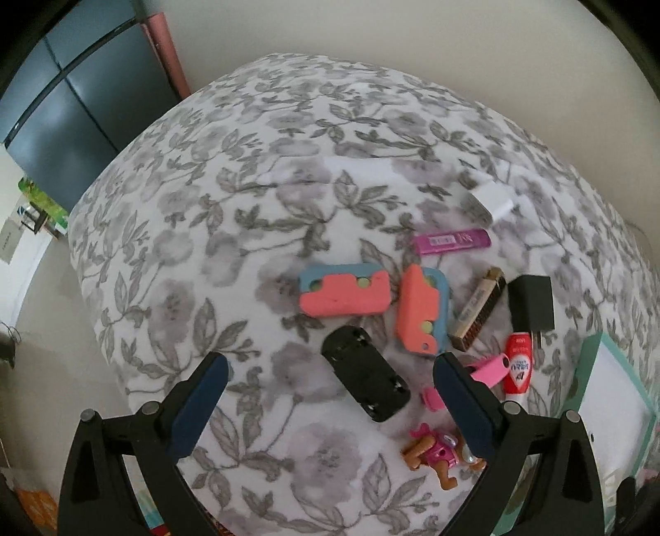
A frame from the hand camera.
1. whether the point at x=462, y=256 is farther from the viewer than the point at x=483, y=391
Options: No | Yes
Yes
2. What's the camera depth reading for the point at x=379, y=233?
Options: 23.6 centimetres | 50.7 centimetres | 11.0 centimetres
23.6 centimetres
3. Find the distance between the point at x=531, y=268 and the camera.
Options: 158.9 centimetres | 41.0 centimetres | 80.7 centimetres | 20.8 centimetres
20.8 centimetres
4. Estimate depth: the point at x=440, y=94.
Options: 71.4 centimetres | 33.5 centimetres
33.5 centimetres
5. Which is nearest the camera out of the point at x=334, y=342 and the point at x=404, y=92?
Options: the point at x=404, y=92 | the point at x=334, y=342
the point at x=334, y=342
